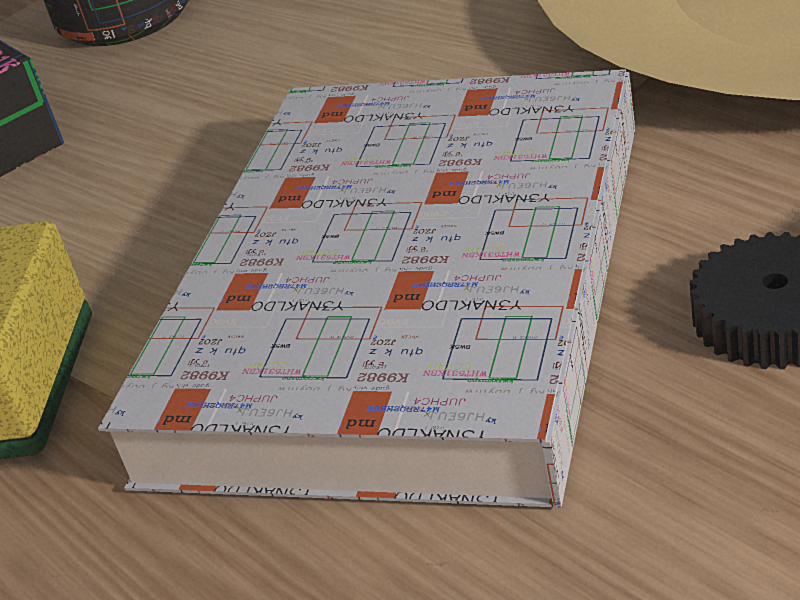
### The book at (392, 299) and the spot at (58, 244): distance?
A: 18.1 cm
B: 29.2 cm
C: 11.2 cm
C

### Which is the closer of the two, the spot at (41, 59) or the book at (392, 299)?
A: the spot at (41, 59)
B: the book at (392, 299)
B

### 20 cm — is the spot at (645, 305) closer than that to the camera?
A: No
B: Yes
A

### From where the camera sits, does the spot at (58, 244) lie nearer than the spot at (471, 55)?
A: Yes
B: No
A

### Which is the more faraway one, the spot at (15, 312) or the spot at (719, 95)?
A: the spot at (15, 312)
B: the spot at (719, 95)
B

